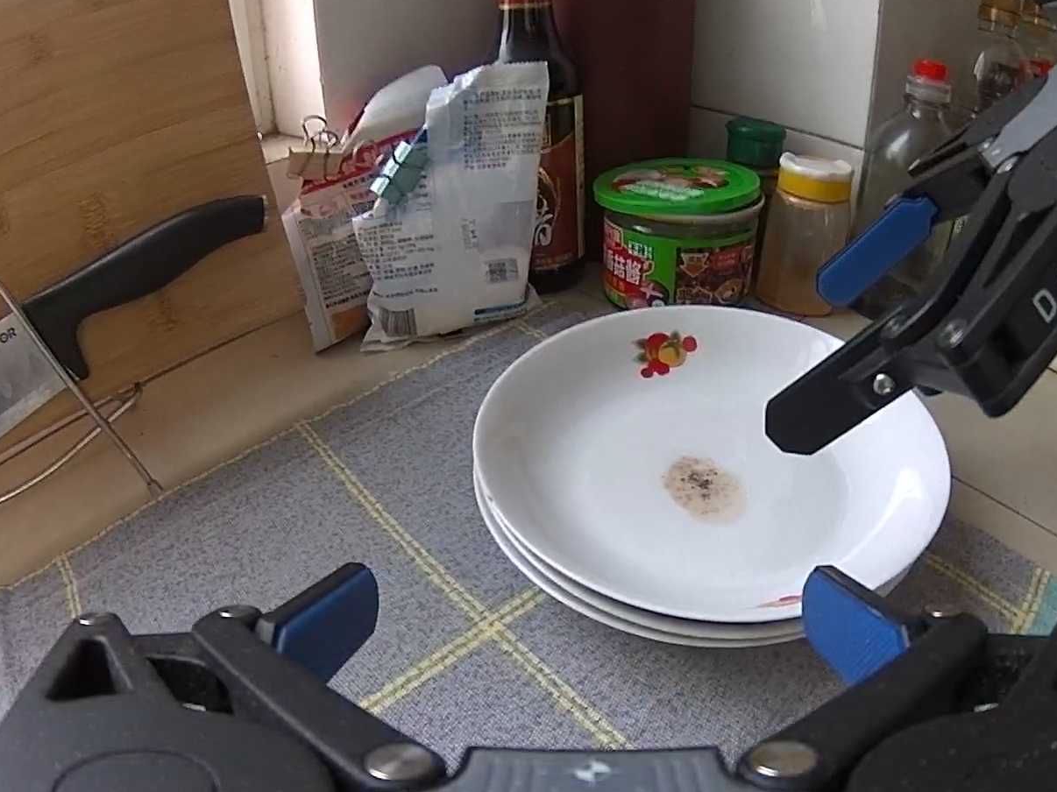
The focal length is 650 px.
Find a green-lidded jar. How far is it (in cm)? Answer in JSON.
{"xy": [678, 220], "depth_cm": 35.1}
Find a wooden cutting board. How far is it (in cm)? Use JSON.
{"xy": [74, 97], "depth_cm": 21.8}
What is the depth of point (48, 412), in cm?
23.2
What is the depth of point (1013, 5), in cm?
33.4
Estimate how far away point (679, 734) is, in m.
0.192
